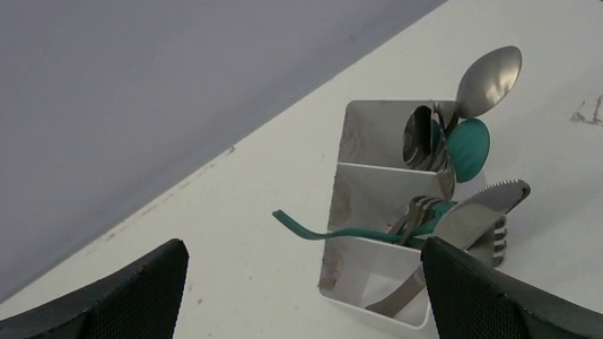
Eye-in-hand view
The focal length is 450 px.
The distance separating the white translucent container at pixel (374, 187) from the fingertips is 8.5 inches.
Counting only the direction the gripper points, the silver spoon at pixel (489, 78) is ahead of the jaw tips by 5.5 inches.
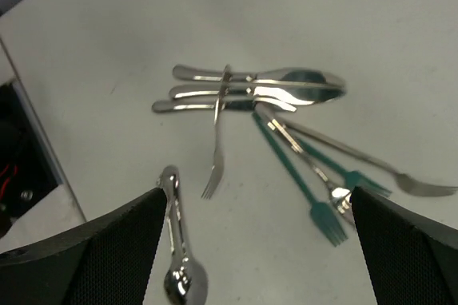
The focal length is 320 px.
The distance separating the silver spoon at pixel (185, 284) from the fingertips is 9.8 inches.
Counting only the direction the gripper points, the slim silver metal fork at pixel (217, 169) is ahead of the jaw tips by 5.5 inches.
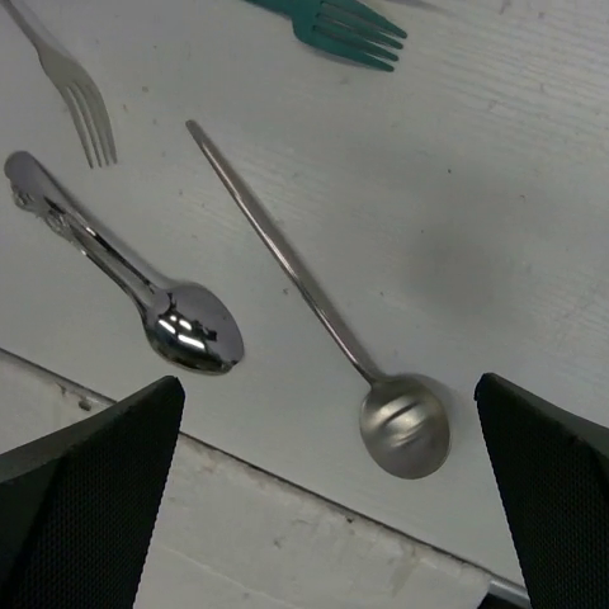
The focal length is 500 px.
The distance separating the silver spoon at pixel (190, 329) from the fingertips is 6.0 inches.
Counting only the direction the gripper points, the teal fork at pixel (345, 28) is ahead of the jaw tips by 5.7 inches.
